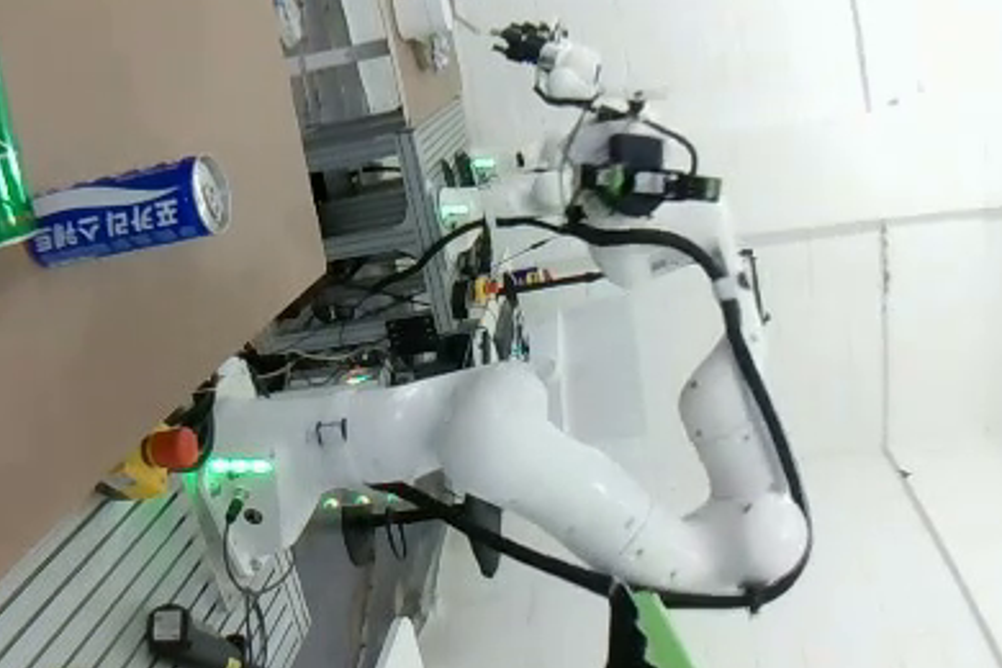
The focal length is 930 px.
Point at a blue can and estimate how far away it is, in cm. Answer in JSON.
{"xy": [168, 201], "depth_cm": 55.8}
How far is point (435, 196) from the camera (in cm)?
261.0
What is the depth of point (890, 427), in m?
4.056
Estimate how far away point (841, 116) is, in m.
3.631
